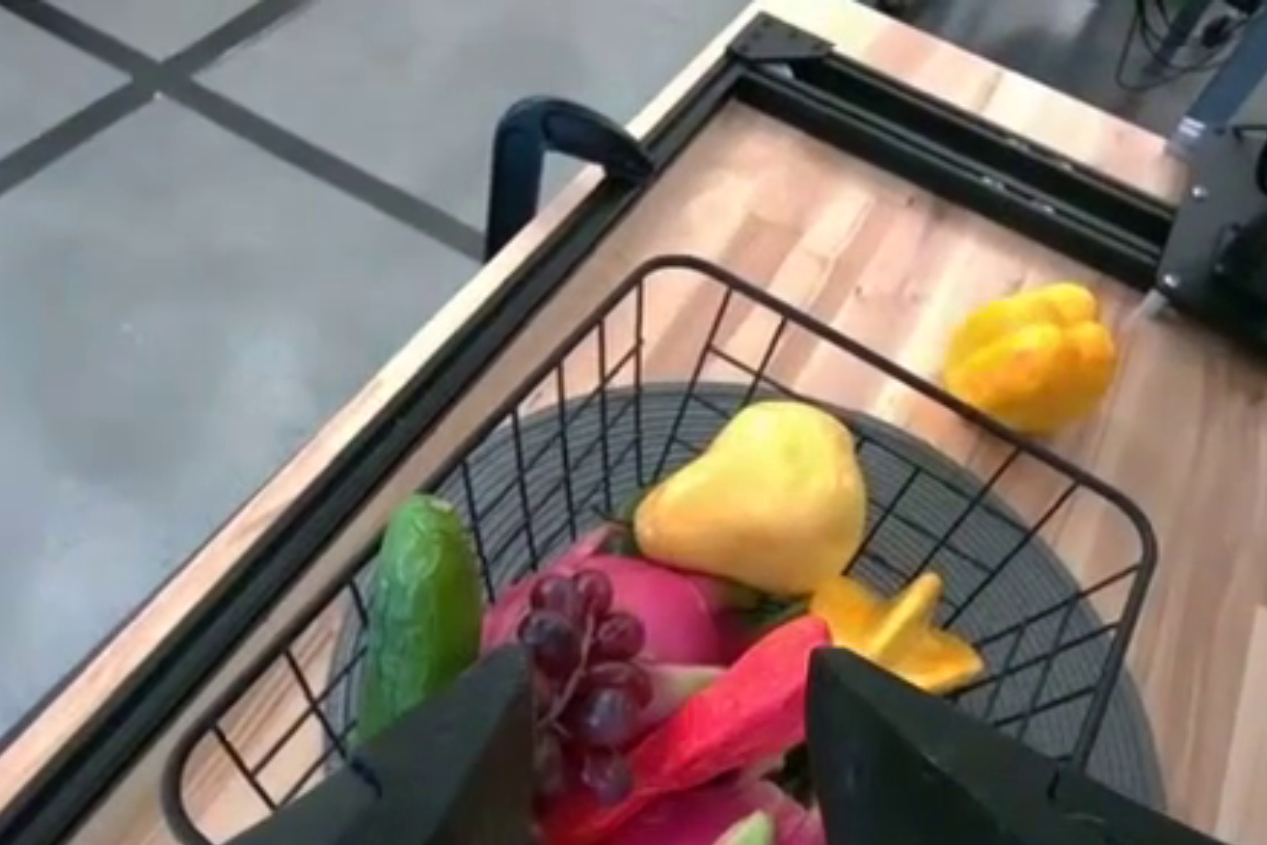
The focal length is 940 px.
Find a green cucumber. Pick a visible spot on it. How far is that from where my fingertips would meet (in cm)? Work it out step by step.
Where the fingertips would meet: pixel (689, 693), depth ≈ 11.0 cm
Green cucumber: pixel (420, 591), depth ≈ 29.1 cm
Forward = object depth - fingertip depth = 29.1 - 11.0 = 18.1 cm
Right of the fingertips ≈ -6.6 cm
Down from the fingertips ≈ 0.0 cm
Straight-line distance = √(forward² + right² + down²) = √(18.1² + (-6.6)² + 0.0²) = 19.3 cm
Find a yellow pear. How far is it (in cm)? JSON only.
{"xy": [750, 496], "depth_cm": 36.5}
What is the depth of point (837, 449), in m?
0.361
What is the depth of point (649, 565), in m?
0.366
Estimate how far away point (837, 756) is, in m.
0.095
